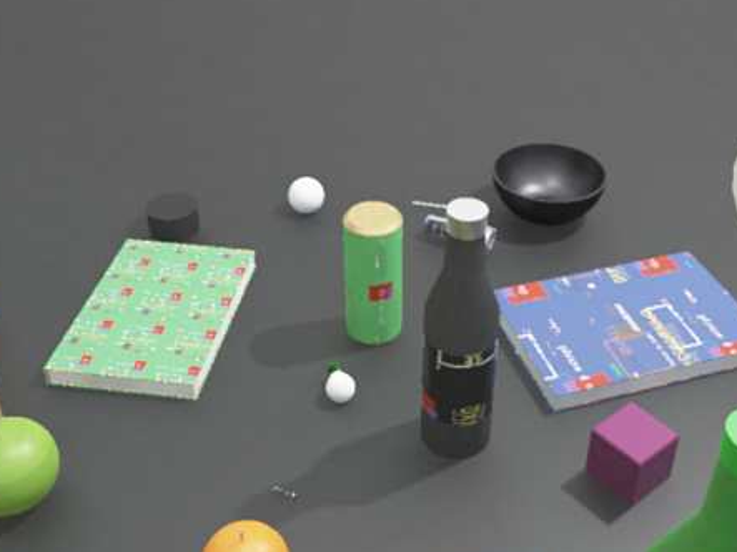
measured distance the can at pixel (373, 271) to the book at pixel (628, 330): 25.1cm
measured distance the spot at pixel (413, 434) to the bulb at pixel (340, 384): 7.8cm
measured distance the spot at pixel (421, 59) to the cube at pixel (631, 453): 84.4cm
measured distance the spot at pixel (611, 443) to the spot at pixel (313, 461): 24.5cm
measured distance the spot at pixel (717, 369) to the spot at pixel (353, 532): 37.9cm
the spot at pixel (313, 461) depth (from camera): 83.8cm
